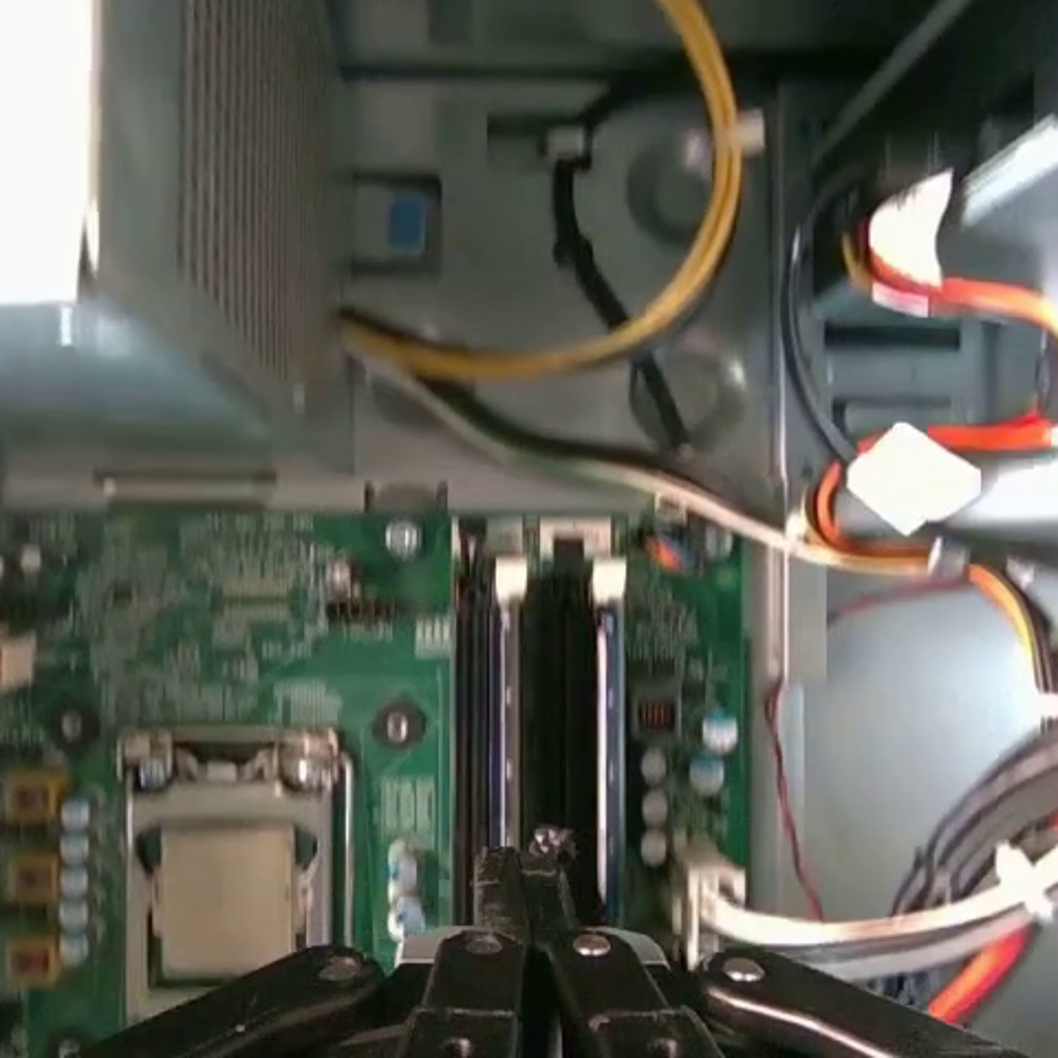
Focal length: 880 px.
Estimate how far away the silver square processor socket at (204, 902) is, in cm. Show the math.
Physical span ~ 3.2 cm
Edges: (155, 902), (296, 902)
Apparent span = 296 - 155 = 141 px
Distance = focal length * physical span / apparent span = 880 * 3.2 / 141 = 20.0 cm
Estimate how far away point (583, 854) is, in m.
0.181
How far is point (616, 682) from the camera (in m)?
0.181
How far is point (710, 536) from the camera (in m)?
0.201
